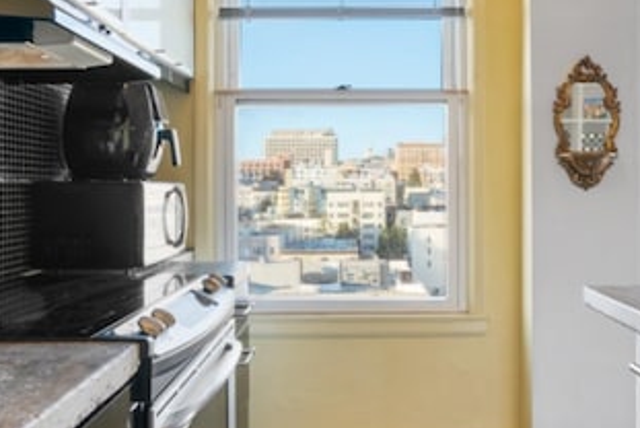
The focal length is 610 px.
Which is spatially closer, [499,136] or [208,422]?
[208,422]

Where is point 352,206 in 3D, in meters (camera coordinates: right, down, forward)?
(0.15, -0.04, 2.70)

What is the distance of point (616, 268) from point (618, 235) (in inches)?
5.1

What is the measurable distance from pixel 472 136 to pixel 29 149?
168 cm

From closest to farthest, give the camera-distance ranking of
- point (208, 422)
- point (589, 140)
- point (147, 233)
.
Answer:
point (208, 422)
point (147, 233)
point (589, 140)

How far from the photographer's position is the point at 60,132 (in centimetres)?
229

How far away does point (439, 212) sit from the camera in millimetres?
2667

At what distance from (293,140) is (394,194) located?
1.64 feet

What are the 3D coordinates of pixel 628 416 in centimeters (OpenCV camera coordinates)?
(123, 80, 239)

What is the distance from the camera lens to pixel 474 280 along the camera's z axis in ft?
8.49

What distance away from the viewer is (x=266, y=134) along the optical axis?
2688mm

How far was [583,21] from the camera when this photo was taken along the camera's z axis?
2.34 m

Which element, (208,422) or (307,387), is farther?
(307,387)

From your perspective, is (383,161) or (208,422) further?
(383,161)

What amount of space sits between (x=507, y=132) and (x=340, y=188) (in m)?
0.75

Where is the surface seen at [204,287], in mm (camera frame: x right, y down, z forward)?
(-317, 202, 1746)

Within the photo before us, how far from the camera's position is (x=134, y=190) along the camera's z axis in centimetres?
192

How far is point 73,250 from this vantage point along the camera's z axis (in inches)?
78.2

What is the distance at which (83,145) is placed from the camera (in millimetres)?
2031

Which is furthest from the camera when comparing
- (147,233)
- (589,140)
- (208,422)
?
(589,140)

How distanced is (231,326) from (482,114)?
1.38 meters

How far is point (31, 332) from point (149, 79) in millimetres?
1069

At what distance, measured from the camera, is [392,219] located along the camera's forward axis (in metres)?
2.69
